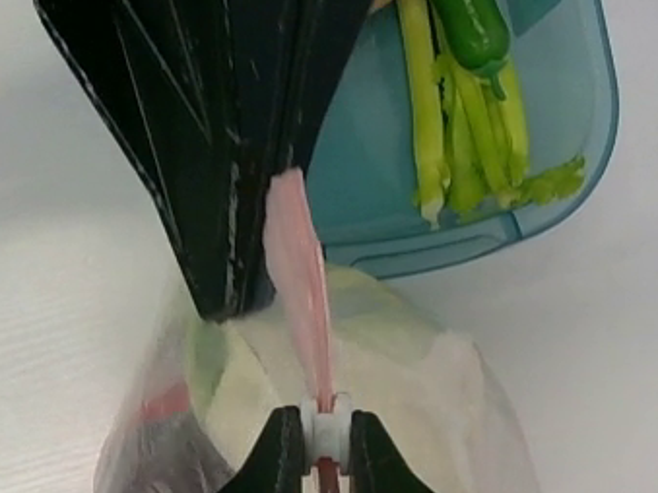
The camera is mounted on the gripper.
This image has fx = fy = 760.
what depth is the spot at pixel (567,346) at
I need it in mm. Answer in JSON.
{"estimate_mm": 465}
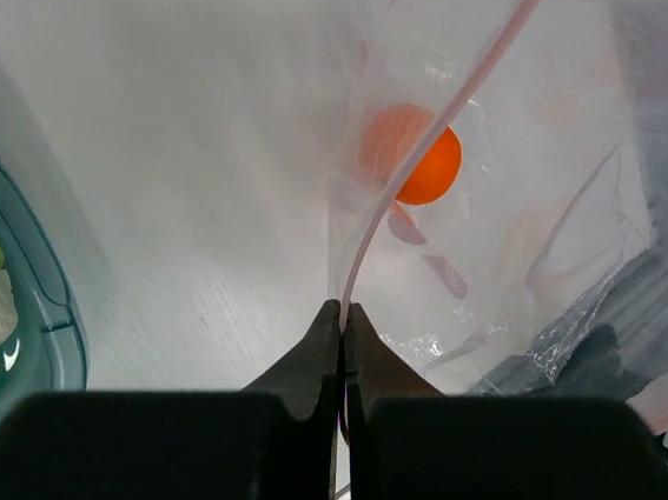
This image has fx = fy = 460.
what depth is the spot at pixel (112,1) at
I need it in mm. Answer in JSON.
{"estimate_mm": 310}
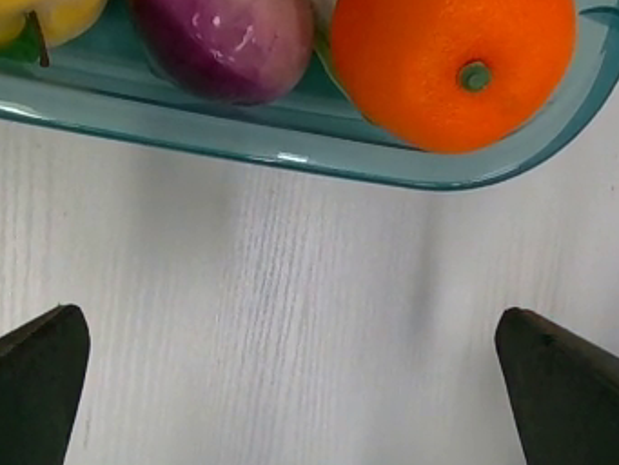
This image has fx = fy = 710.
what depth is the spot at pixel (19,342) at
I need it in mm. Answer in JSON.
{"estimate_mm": 119}
